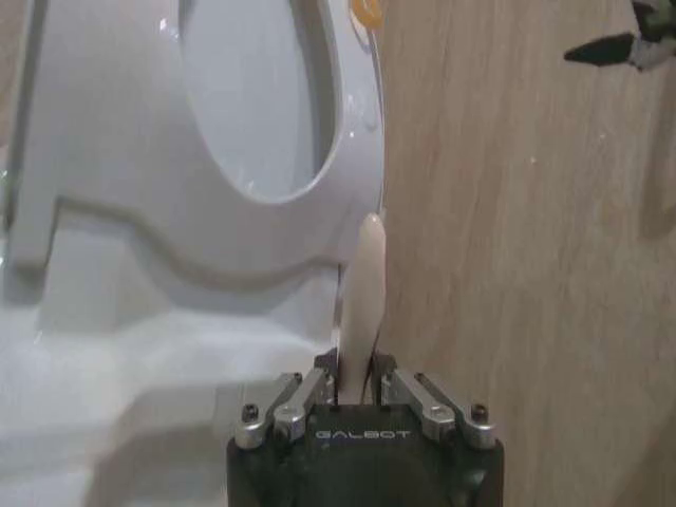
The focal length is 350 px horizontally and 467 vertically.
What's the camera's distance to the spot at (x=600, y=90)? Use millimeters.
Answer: ~590 mm
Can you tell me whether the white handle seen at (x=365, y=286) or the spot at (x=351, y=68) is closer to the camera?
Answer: The white handle seen at (x=365, y=286)
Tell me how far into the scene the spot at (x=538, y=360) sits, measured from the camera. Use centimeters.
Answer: ~61.4 cm
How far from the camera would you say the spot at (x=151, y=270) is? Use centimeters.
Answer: ~33.3 cm
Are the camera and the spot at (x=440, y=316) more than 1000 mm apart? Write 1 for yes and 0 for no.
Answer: 0
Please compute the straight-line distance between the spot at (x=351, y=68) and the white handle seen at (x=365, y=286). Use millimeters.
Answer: ~340 mm
